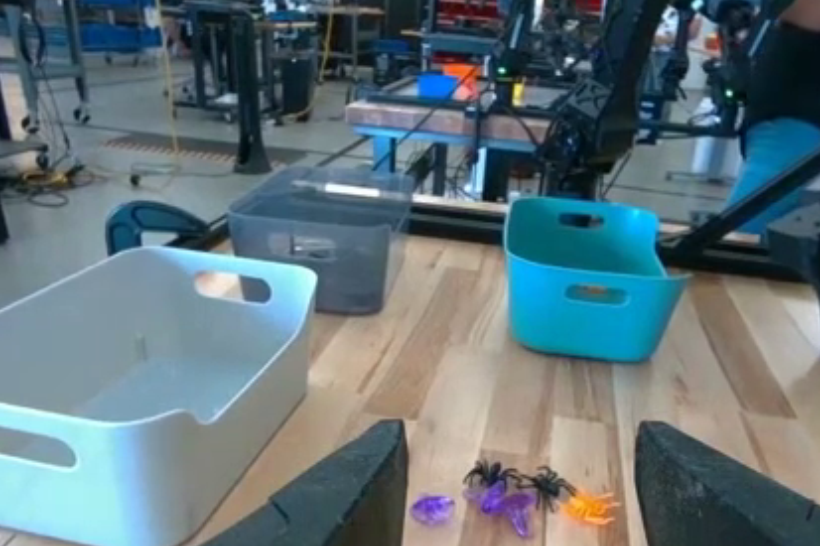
<question>Pulling the black spider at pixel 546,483 toward the side edge of the photo it's closest to: left or right?</question>
<answer>right</answer>
<question>Which half of the photo could you skip when looking for the black spider, right or left?</question>
<answer>left</answer>
<question>From the point of view of a person staring straight into this camera, is the teal bin at pixel 594,294 toward their right or left?</question>
<answer>left</answer>
